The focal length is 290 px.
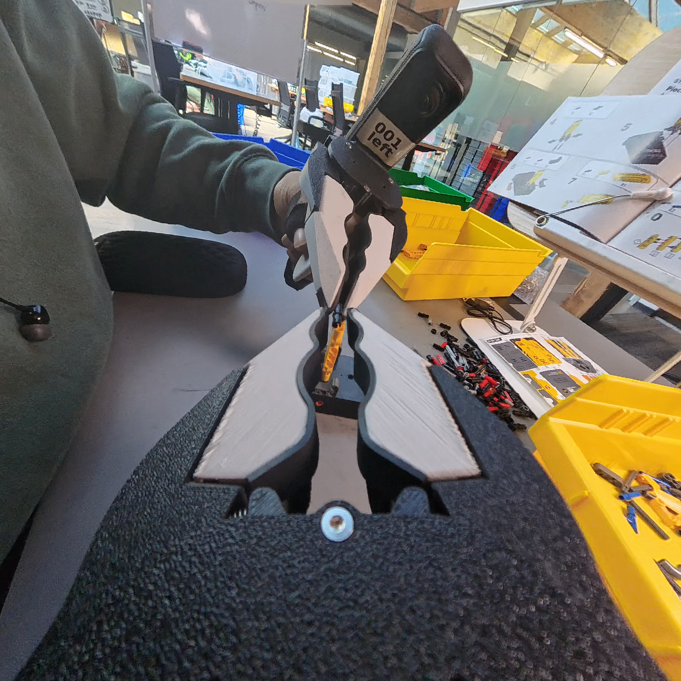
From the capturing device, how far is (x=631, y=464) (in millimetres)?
278

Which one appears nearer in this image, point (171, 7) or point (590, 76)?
point (171, 7)

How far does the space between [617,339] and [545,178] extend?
2.59m

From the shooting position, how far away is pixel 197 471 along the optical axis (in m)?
0.06

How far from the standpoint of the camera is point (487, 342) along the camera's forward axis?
40.5 centimetres

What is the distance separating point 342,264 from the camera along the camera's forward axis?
0.552 ft

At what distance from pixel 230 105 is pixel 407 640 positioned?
3.24 metres

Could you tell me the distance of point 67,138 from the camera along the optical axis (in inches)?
10.23

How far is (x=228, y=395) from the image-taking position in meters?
0.08

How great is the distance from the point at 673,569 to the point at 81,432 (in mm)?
439

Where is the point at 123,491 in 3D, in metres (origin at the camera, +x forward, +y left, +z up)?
(0.061, 0.046, -0.032)

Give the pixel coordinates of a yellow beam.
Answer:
(332, 350)

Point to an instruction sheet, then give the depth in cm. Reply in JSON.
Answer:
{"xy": [541, 353], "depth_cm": 40.2}

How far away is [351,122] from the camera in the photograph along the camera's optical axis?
11.000 ft

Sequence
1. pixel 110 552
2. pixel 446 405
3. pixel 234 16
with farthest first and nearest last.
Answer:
pixel 234 16 → pixel 446 405 → pixel 110 552

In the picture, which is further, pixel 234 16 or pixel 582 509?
pixel 234 16

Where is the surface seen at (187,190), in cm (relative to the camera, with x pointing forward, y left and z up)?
(31.2, 16.7, 16.4)

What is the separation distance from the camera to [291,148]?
0.69 meters

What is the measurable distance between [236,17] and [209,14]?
0.15 metres
